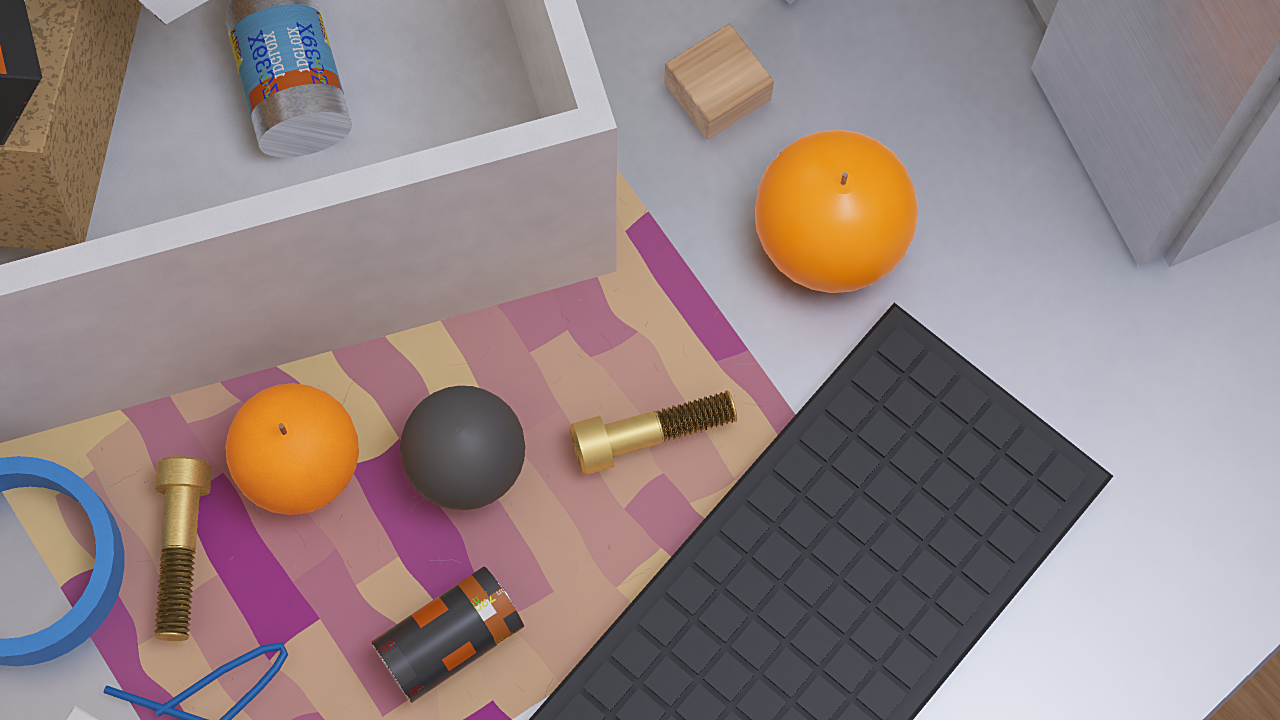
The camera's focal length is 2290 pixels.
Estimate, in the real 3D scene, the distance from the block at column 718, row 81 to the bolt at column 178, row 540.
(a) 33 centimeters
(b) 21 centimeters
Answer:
a
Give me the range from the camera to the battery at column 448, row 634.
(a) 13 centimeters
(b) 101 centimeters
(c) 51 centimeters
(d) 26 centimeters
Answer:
b
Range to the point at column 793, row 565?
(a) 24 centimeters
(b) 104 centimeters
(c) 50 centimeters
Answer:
b
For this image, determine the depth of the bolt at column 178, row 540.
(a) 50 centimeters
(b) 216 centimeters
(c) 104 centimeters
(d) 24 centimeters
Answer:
c
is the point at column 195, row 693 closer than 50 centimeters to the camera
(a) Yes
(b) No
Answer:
b
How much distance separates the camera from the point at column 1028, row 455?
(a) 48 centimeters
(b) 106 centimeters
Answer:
b
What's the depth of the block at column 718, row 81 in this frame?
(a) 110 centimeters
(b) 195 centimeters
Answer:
a
